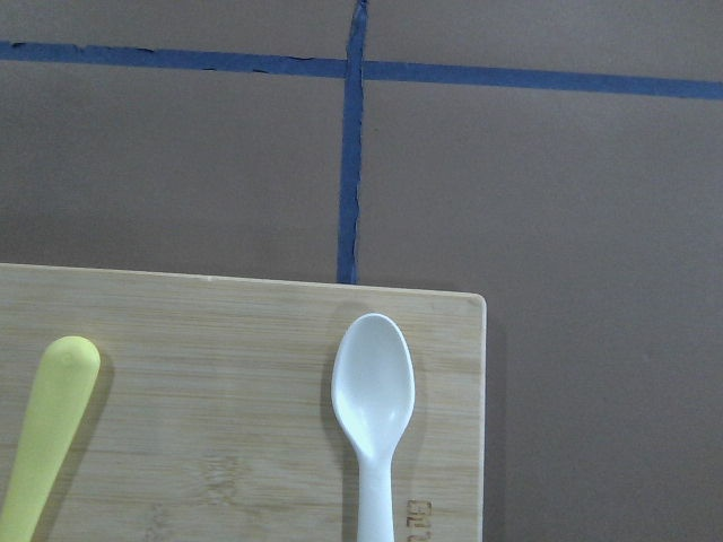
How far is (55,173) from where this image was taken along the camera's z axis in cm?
24.6

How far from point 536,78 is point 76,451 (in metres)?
0.27

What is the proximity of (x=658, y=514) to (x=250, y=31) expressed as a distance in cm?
29.8

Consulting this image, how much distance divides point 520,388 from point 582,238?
7.8 cm

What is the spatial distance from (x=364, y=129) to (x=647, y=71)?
0.15 metres

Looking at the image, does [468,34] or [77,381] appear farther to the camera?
[468,34]

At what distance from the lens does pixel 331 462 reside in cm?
21.4

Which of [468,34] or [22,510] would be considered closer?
[22,510]

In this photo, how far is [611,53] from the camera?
0.27m

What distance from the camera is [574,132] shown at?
261mm

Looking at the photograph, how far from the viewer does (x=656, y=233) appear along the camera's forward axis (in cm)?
25.5

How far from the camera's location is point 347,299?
8.92 inches

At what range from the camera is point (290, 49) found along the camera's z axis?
26.1 cm

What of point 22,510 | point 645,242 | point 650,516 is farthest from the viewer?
point 645,242

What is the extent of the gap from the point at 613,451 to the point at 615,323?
0.190ft

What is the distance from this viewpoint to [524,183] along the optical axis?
25.5cm

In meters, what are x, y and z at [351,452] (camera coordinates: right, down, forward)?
(-0.004, 0.073, 0.215)

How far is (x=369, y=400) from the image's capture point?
21.4cm

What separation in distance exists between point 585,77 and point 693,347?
0.14 m

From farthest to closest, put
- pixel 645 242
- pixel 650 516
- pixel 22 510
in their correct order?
pixel 645 242
pixel 650 516
pixel 22 510

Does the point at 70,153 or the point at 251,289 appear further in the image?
the point at 70,153

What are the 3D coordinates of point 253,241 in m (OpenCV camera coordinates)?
(-0.050, -0.015, 0.245)

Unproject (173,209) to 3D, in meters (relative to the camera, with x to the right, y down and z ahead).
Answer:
(-0.088, -0.030, 0.245)
